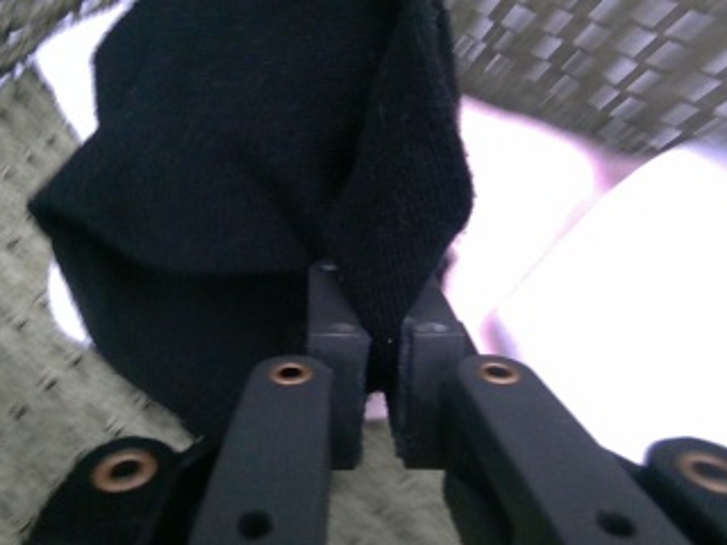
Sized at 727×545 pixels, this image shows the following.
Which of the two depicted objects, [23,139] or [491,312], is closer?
[491,312]

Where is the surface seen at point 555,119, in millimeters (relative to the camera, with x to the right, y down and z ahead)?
(69, -55, 184)

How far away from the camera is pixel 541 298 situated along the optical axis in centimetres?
13.1

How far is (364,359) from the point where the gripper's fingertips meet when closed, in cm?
3.0

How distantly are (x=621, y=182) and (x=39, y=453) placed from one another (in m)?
0.176

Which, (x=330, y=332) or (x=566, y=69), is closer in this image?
(x=330, y=332)

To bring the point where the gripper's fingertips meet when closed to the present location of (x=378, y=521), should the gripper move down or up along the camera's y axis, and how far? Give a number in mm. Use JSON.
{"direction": "down", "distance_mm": 59}

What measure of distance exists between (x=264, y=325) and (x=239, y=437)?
59 millimetres

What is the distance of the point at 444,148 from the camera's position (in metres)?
0.080

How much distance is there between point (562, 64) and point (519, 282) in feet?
0.270

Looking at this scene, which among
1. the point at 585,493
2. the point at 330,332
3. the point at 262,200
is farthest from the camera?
the point at 262,200

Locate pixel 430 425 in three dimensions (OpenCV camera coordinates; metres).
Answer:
(0.011, 0.026, 0.084)

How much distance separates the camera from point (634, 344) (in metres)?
0.129

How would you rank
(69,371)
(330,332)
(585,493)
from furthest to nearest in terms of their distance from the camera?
(69,371)
(330,332)
(585,493)

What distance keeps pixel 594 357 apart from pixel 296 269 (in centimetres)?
7.8

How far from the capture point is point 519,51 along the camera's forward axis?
0.175m

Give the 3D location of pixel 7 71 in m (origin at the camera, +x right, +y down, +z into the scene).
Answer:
(-0.138, -0.078, 0.180)

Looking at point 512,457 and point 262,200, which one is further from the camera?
point 262,200

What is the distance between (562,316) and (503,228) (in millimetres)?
29

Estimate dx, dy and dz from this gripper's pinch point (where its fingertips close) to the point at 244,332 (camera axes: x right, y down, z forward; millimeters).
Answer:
(-29, 6, 5)

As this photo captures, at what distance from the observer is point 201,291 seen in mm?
118

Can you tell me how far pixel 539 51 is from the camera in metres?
0.169

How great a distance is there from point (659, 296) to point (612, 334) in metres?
0.016

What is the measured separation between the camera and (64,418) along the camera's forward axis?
5.43 inches

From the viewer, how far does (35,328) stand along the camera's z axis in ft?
0.485

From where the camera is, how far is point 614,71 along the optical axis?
158 millimetres

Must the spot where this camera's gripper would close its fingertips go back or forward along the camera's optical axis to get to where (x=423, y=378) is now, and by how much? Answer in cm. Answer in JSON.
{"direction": "back", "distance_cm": 3.0}
